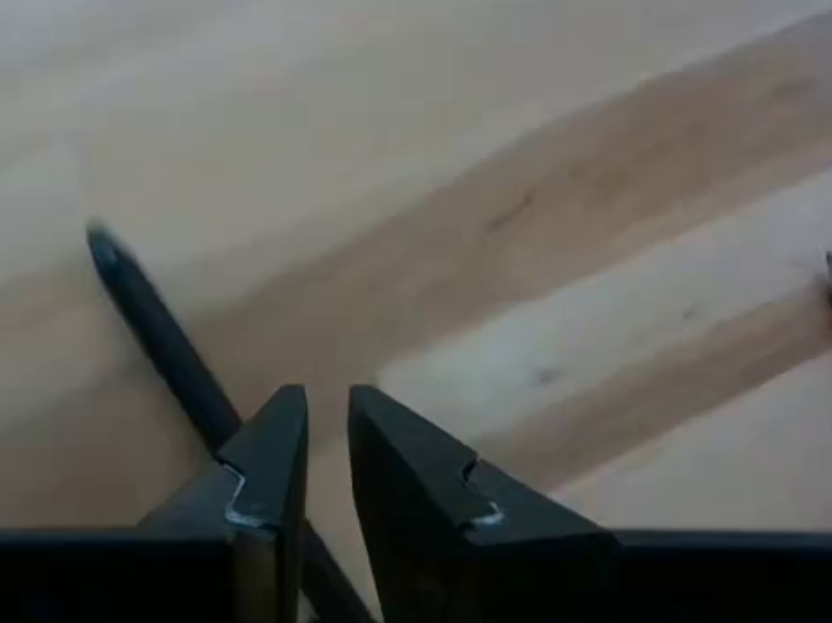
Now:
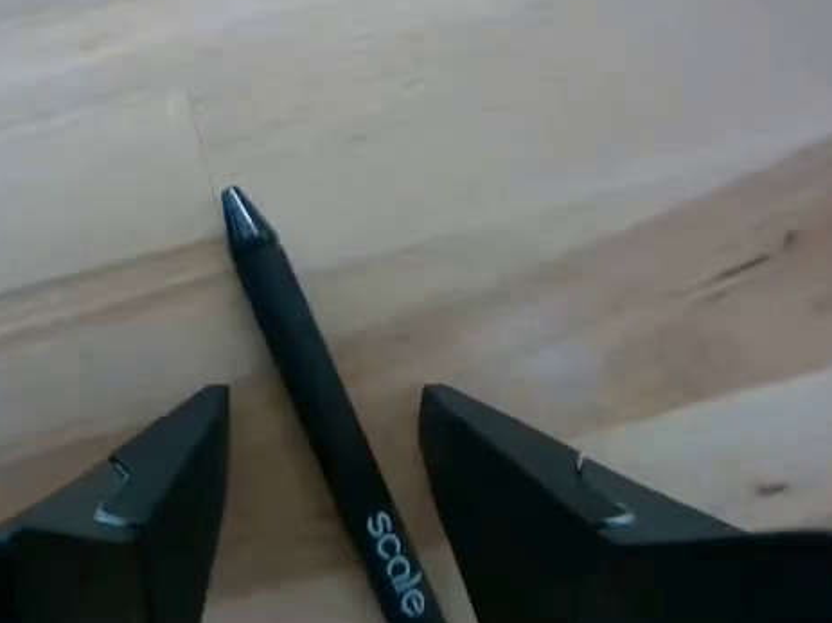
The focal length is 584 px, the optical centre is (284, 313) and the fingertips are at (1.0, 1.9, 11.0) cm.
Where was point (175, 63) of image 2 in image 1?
[57, 116]
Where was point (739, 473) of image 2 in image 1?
[527, 368]
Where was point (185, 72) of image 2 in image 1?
[66, 122]
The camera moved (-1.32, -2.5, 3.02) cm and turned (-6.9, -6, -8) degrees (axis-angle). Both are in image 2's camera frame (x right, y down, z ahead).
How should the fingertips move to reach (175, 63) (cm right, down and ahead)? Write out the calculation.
Same point in image 1: (57, 116)
Lens distortion: small
Without the rotation = (57, 116) rotated by (6.9, 6, 8) degrees = (150, 15)
Parallax in y = 15 - 63 = -48 px
Pixels from centre = 15 - 313 = -298 px
Depth = (focal length · move down - pixels from centre · move ahead) / parallax = (584 · (-2.5) - (-298) · 3.02) / (-48) = (-1460 - (-899.96)) / (-48) = -560.04 / (-48) = 11.7 cm
Right of the camera = (x - centre x) · depth / focal length = (175 - 284) · 11.7 / 584 = -2.2 cm
Down from the camera = (y - centre y) · depth / focal length = (63 - 313) · 11.7 / 584 = -5.0 cm
Offset = (right, down, depth) - fingertips = (-2.2, -5.0, 11.7) - (1.0, 1.9, 11.0) = (-3.2, -6.9, 0.7) cm
Between the fingers? no
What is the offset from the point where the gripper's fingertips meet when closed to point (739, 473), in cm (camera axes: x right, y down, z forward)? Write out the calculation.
Same point in image 1: (527, 368)
Lens distortion: small
Without the rotation = (527, 368) rotated by (6.9, 6, 8) degrees = (594, 338)
Parallax in x = 594 - 739 = -145 px
Pixels from centre = 594 - 284 = 310 px
Depth = (focal length · move right - pixels from centre · move ahead) / parallax = (584 · (-1.32) - 310 · 3.02) / (-145) = (-770.88 - 936.2) / (-145) = -1707.08 / (-145) = 11.8 cm
Right of the camera = (x - centre x) · depth / focal length = (739 - 284) · 11.8 / 584 = 9.2 cm
Down from the camera = (y - centre y) · depth / focal length = (473 - 313) · 11.8 / 584 = 3.2 cm
Offset = (right, down, depth) - fingertips = (9.2, 3.2, 11.8) - (1.0, 1.9, 11.0) = (8.2, 1.3, 0.8) cm
Between the fingers? no
